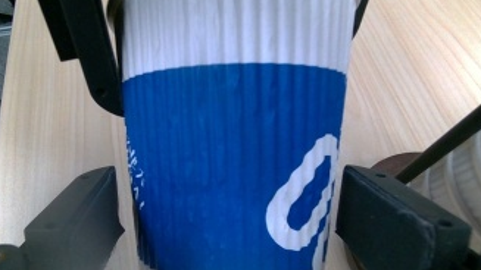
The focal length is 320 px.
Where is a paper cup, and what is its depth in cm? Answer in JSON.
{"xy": [236, 55], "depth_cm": 6.8}
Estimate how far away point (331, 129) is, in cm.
8.0
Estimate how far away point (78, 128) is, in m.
0.226
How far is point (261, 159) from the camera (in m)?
0.072
